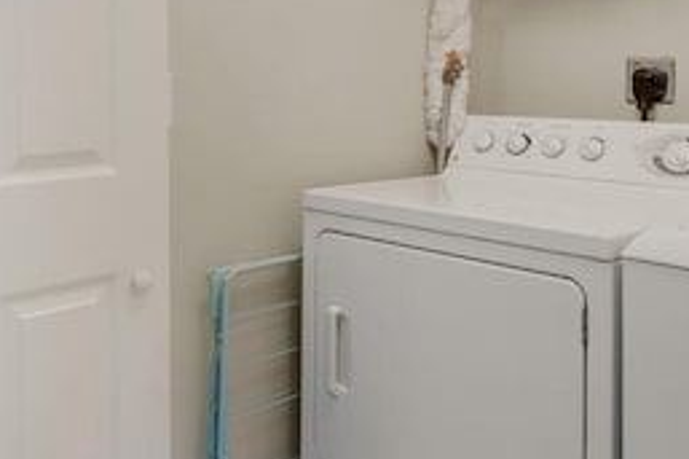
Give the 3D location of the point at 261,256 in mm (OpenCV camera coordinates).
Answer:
(-198, 55, 1877)

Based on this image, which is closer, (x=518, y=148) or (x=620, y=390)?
(x=620, y=390)

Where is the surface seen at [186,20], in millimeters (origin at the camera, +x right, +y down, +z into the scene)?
(-339, -447, 1641)

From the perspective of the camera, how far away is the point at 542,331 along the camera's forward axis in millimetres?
1445

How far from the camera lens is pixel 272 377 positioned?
6.36ft

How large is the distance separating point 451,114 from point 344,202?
1.95ft

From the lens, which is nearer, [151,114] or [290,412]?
[151,114]

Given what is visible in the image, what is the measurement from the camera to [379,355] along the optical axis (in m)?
1.70

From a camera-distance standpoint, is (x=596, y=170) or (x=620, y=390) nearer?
(x=620, y=390)

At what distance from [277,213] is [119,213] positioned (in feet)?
1.67

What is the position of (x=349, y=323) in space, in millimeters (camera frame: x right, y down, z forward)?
(3, 187, 1748)

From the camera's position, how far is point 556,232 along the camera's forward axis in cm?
140

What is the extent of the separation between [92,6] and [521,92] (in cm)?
135

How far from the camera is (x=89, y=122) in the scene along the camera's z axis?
1366mm

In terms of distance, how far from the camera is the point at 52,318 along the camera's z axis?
1378 millimetres

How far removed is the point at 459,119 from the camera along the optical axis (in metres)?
2.17

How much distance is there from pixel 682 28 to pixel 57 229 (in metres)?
1.54

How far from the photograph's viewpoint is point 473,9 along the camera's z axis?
7.47ft

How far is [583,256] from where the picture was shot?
4.52ft

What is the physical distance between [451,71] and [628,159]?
0.55 metres

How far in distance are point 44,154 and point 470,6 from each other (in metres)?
1.33
